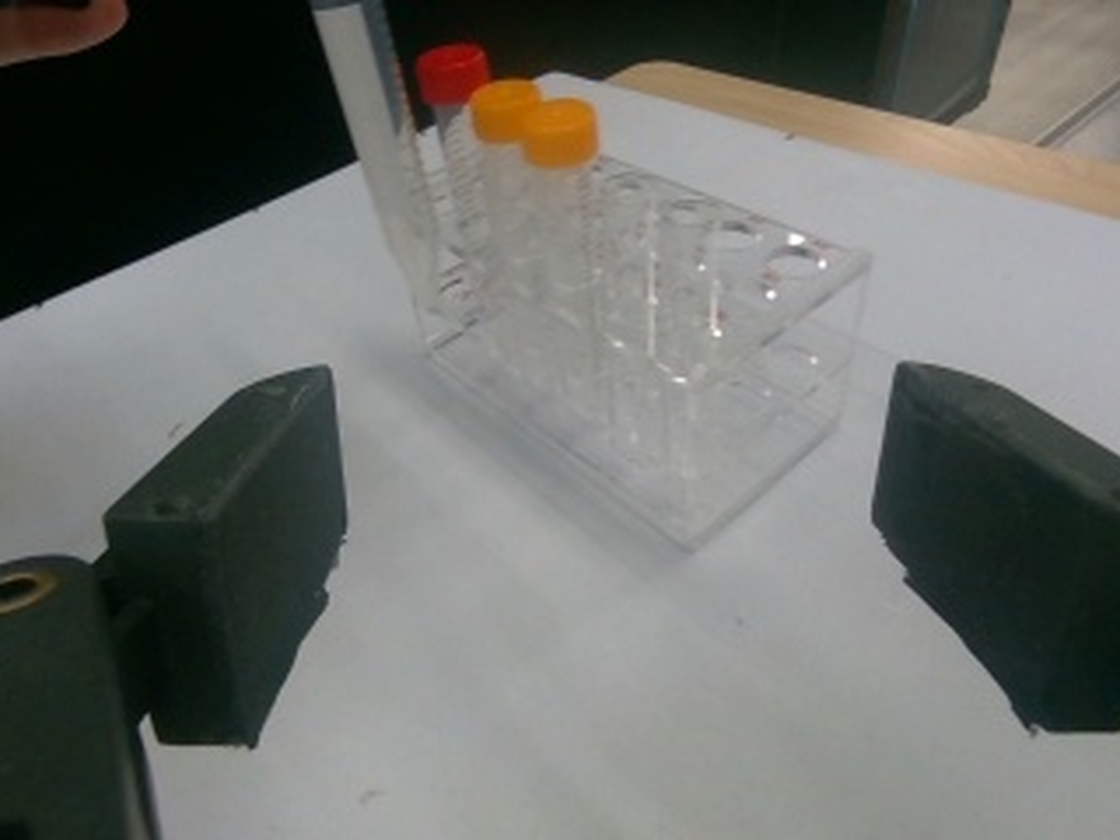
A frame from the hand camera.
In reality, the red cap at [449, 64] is 21 mm wide.
